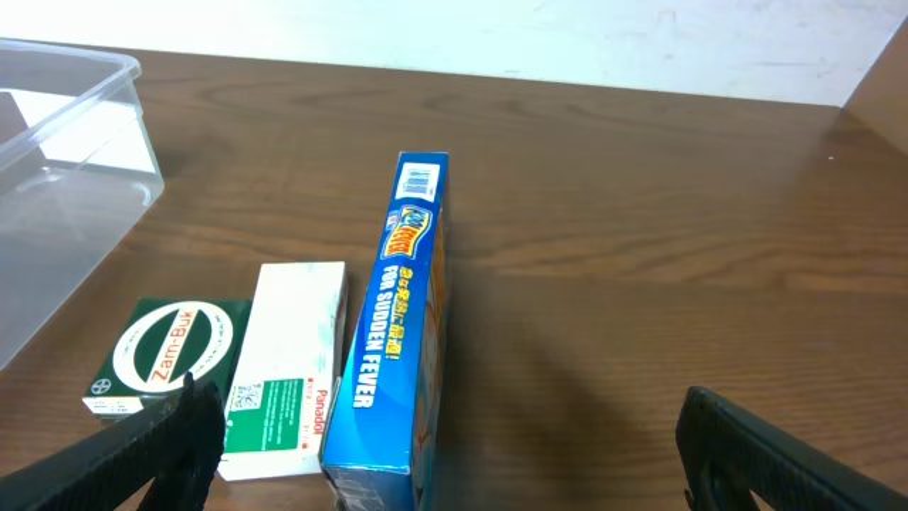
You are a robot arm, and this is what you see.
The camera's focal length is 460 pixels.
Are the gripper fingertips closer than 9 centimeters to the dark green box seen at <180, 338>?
No.
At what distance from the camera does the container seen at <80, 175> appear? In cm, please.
Approximately 27.8 centimeters.
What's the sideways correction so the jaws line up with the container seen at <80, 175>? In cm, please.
Left: 22.7 centimeters.
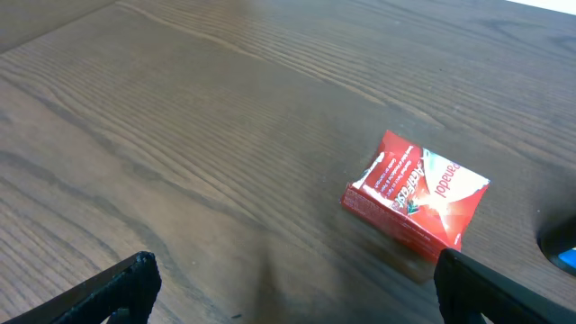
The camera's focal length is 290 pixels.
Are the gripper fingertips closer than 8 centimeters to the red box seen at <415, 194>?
No.
